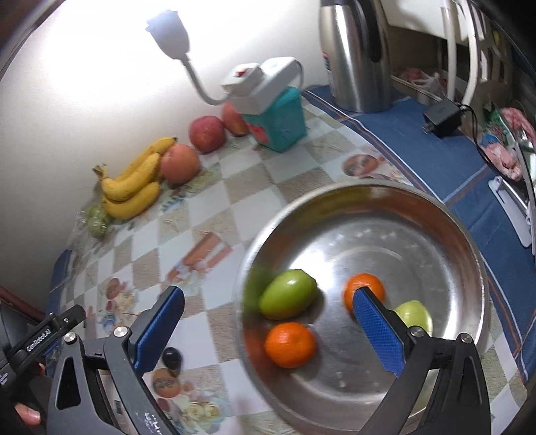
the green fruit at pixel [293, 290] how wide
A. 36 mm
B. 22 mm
A. 36 mm

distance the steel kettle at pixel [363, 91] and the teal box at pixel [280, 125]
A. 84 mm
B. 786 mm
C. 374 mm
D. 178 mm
D. 178 mm

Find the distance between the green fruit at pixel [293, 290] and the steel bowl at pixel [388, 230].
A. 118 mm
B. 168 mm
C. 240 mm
A. 118 mm

